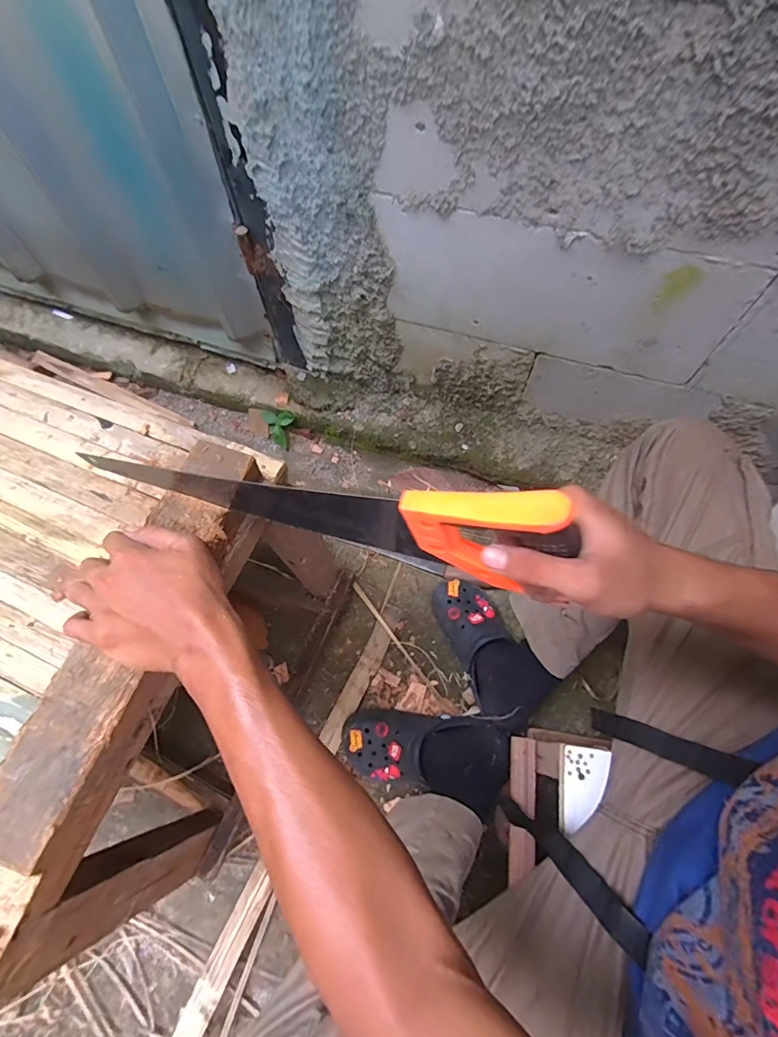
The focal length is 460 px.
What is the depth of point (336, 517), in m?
0.342
